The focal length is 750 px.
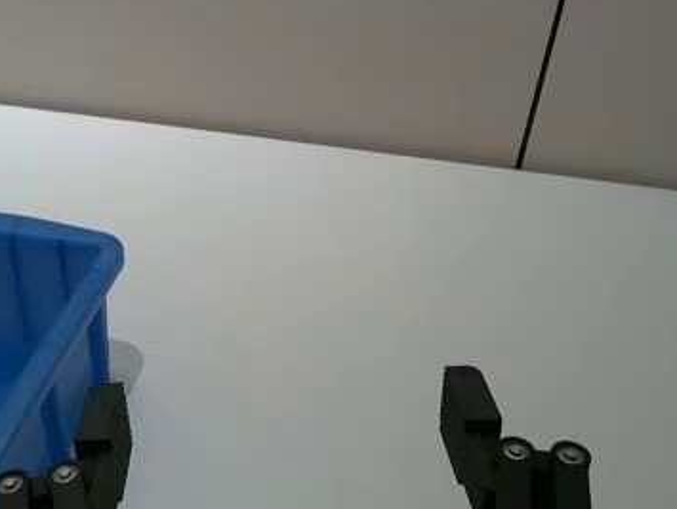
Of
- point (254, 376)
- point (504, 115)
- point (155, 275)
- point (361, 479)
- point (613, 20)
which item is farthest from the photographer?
point (504, 115)

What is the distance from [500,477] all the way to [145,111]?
19.05 inches

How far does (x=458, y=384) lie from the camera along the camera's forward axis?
0.568 feet

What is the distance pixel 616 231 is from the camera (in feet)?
1.675

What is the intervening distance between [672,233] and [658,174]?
0.083 metres

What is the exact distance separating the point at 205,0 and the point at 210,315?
24.5 cm

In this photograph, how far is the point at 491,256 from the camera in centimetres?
47.5

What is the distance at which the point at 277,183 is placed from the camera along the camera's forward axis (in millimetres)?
510

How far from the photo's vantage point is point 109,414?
6.31 inches

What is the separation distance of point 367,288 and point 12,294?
0.640 ft

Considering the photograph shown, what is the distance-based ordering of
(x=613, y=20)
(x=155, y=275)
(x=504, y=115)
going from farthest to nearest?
1. (x=504, y=115)
2. (x=613, y=20)
3. (x=155, y=275)

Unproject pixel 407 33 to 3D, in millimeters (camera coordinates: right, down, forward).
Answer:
(48, -157, 530)

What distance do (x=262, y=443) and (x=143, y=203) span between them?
19.8 centimetres

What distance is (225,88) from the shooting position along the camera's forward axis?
56.1cm

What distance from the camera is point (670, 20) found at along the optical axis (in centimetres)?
51.2

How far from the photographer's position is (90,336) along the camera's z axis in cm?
32.4

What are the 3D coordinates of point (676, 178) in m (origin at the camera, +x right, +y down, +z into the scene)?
(0.250, -0.058, 0.582)

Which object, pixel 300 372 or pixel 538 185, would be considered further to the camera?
pixel 538 185

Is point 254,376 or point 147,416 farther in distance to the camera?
point 254,376

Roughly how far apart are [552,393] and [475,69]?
251 millimetres

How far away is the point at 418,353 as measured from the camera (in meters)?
0.404

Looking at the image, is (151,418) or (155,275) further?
(155,275)

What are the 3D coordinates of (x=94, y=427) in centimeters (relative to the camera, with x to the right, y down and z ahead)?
(-5.2, 3.7, 15.7)
